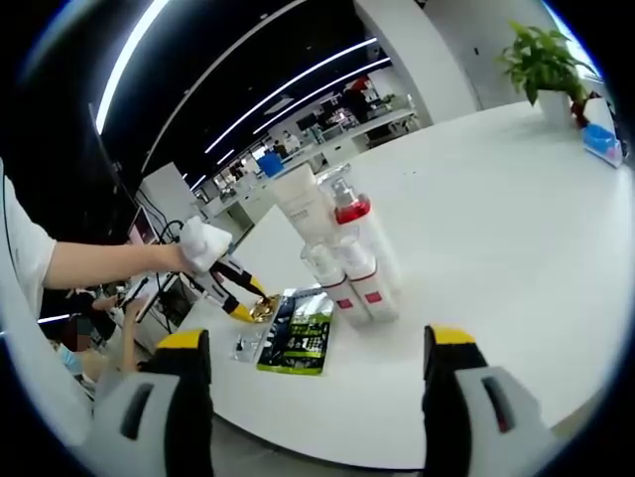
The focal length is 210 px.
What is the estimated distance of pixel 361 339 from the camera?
8.56 inches

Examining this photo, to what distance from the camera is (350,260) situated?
18.3cm

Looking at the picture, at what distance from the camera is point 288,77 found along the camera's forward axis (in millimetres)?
3420

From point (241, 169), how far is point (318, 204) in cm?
524.6

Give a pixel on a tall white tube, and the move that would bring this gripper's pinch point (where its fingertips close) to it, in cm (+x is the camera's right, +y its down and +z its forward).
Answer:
[303, 204], offset (-2.5, -9.1, 9.4)

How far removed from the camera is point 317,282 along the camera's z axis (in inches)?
13.99

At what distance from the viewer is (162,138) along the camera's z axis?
2888 millimetres

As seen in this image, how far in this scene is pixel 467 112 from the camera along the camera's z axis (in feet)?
5.730

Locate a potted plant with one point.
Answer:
[546, 65]

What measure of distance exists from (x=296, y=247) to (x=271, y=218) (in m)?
0.438

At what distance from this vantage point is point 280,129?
15.790 feet

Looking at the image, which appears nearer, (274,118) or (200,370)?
(200,370)

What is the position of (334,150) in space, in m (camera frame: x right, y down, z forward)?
(0.225, -1.016, 2.284)

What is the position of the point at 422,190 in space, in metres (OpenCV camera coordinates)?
(0.236, -0.105, 0.411)

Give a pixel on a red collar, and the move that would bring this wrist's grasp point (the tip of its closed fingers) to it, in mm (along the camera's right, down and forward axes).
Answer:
[351, 210], offset (24, -82, 74)

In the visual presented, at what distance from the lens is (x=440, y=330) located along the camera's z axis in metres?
0.090

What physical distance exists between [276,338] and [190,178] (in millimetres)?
5788

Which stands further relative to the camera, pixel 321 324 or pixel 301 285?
pixel 301 285

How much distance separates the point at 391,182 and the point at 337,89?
5.047 meters

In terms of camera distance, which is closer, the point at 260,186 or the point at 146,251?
the point at 146,251
